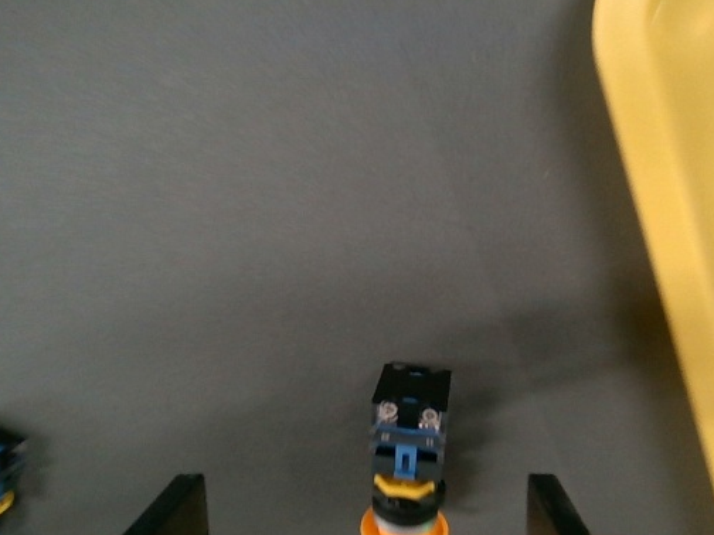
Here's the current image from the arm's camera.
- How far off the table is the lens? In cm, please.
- ~21.4 cm
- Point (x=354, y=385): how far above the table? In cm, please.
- ~0.0 cm
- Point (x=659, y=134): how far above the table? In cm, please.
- ~3.3 cm
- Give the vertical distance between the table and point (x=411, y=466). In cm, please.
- ~3.4 cm
